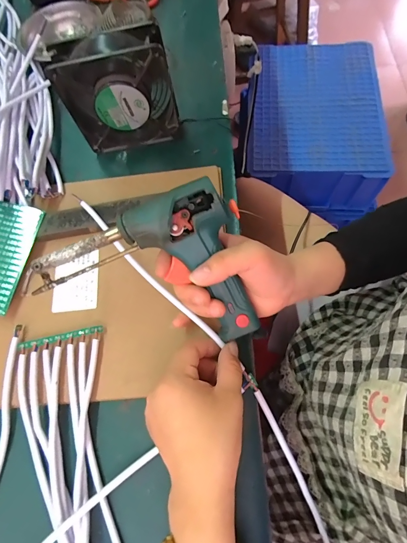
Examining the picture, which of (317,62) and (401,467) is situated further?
(317,62)

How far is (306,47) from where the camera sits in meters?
0.90

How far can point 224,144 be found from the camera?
1.283ft

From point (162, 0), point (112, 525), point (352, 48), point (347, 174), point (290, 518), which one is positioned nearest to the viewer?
point (112, 525)

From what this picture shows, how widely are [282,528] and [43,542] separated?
0.26m

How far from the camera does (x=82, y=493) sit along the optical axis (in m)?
0.26

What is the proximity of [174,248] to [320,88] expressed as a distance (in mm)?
836

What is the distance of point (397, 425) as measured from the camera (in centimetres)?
18.3

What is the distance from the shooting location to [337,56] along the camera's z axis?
34.39 inches

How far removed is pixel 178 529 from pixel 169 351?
141mm

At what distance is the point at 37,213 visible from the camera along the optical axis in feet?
1.17

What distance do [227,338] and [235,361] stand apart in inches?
0.94

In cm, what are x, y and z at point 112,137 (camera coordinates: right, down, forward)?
(-11.8, -17.4, 39.4)

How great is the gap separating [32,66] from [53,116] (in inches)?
4.45

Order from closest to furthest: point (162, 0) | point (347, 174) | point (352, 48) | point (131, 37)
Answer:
point (131, 37)
point (162, 0)
point (347, 174)
point (352, 48)

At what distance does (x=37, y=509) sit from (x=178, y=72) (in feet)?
1.78

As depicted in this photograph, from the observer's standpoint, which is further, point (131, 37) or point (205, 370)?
point (131, 37)

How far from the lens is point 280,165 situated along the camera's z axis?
29.57 inches

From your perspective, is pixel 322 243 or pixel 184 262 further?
pixel 322 243

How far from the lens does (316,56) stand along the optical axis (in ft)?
2.92

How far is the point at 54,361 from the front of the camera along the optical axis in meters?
0.30

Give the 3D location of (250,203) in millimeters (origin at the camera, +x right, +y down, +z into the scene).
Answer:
(85, -124, 553)

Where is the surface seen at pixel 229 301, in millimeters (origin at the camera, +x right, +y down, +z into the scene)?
(23, 26, 266)
